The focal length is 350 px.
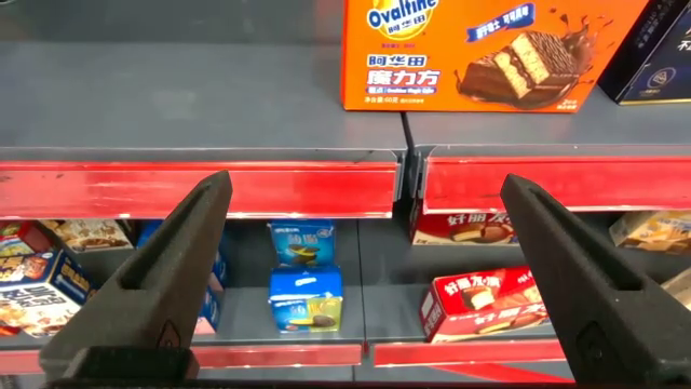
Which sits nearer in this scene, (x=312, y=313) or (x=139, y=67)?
(x=139, y=67)

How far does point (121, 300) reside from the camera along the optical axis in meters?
0.072

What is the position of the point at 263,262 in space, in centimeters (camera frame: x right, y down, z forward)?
(-14.5, 12.3, 64.1)

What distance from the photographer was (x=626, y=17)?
0.216m

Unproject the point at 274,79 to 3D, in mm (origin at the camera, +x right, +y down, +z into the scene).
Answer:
(-57, -94, 290)

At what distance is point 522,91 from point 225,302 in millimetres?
536

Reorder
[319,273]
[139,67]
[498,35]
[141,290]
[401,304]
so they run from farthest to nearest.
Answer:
[401,304] > [319,273] > [139,67] > [498,35] > [141,290]

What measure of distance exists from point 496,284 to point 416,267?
0.518 ft

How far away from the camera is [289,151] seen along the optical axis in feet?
0.785

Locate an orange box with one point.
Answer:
[475,54]

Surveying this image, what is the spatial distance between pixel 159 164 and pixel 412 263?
1.657ft

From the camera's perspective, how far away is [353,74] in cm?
24.2

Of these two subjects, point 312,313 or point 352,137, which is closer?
point 352,137

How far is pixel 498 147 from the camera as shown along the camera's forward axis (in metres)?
0.245

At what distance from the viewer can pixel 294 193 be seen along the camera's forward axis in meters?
0.247

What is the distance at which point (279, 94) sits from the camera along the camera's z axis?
277 mm

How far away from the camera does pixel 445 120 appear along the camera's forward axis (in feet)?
0.855

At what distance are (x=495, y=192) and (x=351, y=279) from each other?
416 mm
